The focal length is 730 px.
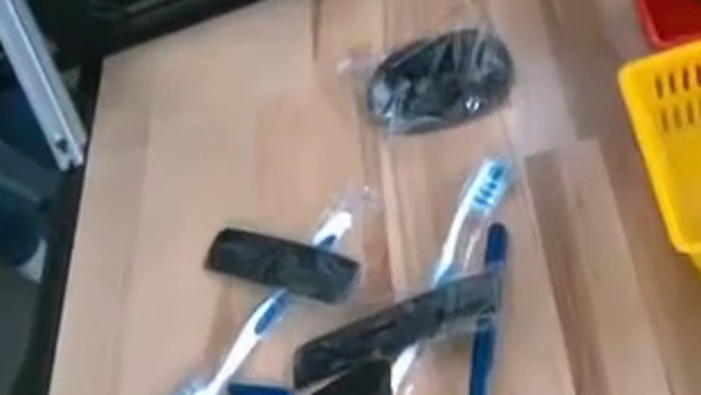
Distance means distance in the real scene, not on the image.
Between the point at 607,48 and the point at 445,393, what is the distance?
0.772 feet

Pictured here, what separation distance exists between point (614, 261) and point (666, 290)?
1.26 inches

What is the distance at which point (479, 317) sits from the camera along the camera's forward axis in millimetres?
359

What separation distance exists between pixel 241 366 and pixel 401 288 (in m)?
0.102

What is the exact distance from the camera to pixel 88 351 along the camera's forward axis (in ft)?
1.598

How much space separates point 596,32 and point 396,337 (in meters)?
0.232

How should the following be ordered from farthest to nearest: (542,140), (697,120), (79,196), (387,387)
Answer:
(79,196) → (542,140) → (697,120) → (387,387)

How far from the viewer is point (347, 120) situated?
19.72 inches

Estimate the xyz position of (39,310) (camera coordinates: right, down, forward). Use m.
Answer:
(-0.200, 0.076, 0.525)

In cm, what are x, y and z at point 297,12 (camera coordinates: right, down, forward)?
(-3.6, -13.9, 58.5)

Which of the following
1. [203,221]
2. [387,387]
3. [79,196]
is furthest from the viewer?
[79,196]

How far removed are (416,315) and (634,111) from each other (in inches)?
5.99

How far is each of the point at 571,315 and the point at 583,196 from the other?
0.072m

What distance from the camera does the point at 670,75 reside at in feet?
1.170

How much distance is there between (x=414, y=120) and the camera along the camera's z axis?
1.538 feet

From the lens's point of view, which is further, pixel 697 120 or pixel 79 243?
pixel 79 243

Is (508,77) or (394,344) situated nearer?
(394,344)

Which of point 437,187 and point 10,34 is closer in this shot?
point 437,187

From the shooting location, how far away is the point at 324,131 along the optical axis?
1.656 feet

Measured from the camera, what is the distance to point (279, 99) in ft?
1.771

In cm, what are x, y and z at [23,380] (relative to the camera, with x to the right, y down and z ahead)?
(-19.9, 11.5, 49.3)

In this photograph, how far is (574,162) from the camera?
405 millimetres

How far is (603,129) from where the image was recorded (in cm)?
40.9
